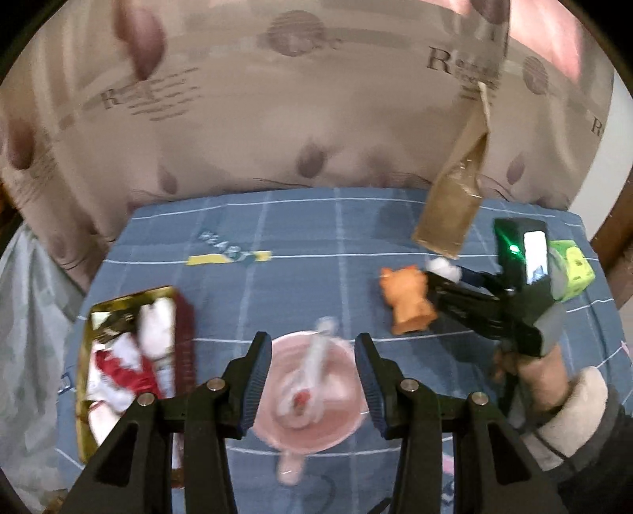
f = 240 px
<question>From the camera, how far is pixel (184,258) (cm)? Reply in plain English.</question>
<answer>Somewhere near 35.4 centimetres.</answer>
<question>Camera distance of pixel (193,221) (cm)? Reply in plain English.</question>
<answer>About 40.3 centimetres from the camera.</answer>
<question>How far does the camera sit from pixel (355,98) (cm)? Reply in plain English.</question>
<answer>29.7 centimetres.</answer>
